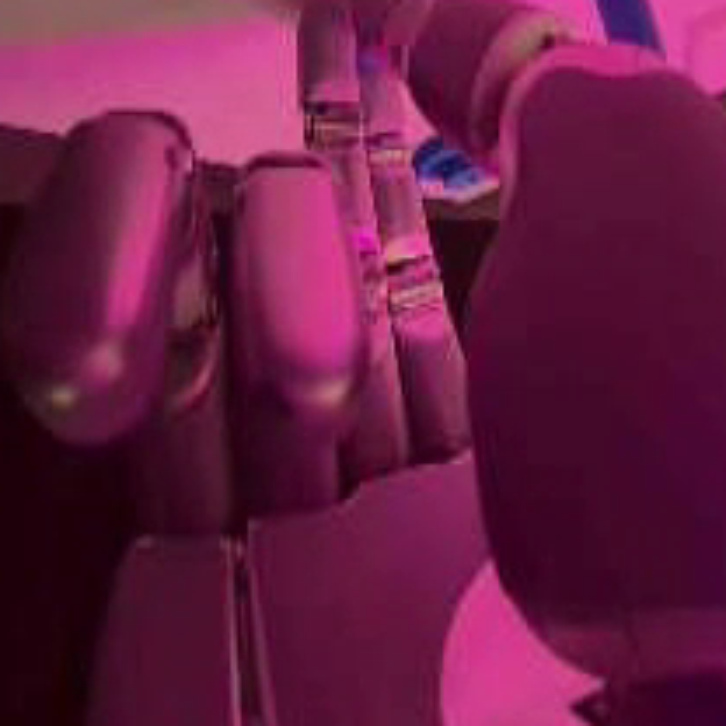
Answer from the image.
How far does the camera sit from the spot at 689,33?
1. 3.1 inches 2. 6.6 inches
=> 2
Camera distance of the spot at 102,92?
1. 5.8 inches 2. 2.8 inches
=> 1
How far from the camera would you say the spot at 113,95 is?
1. 5.9 inches 2. 8.4 inches
=> 1
